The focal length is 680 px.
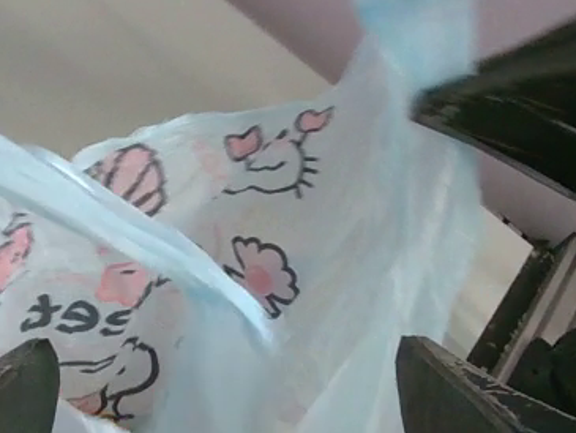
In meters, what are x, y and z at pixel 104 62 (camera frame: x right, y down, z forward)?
(-0.202, -0.168, 0.743)

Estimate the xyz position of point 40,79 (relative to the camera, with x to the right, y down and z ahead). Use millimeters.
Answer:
(-255, -140, 687)

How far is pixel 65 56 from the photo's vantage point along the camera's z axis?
0.72m

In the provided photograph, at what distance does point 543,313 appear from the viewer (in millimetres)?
780

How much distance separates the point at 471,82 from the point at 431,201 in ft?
0.17

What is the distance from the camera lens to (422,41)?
10.65 inches

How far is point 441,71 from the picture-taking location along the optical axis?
0.28 m

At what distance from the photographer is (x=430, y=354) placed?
0.418 feet

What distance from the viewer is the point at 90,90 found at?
70.8 centimetres

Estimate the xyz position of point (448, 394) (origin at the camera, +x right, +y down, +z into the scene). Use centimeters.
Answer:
(2.6, 2.9, 11.2)

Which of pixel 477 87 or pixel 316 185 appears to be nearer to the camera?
pixel 477 87

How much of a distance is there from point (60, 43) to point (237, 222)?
49.2 centimetres

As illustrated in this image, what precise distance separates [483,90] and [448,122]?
0.02 metres

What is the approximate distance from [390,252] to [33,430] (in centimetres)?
20.2

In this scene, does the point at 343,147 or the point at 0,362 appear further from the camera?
the point at 343,147

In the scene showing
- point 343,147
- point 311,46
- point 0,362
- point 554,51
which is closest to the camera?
point 0,362

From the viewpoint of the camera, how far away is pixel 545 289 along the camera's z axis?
807 millimetres

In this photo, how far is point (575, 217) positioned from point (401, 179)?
0.66 m

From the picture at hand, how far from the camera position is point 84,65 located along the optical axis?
0.73 meters

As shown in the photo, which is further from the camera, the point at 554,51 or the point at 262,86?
the point at 262,86

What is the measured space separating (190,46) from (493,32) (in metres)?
0.36

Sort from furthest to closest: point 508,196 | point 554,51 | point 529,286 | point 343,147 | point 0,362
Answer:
point 508,196 > point 529,286 > point 343,147 > point 554,51 > point 0,362

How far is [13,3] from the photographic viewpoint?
0.74m
